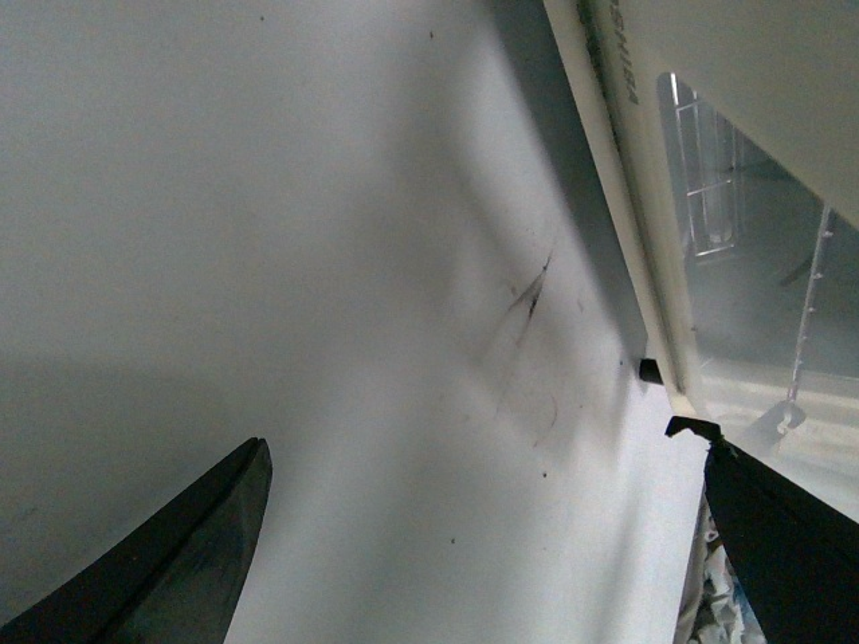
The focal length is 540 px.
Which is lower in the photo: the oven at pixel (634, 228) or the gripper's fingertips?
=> The gripper's fingertips are lower in the photo.
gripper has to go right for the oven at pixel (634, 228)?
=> yes
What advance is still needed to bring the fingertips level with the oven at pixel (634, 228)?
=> Still 11.1 centimeters.
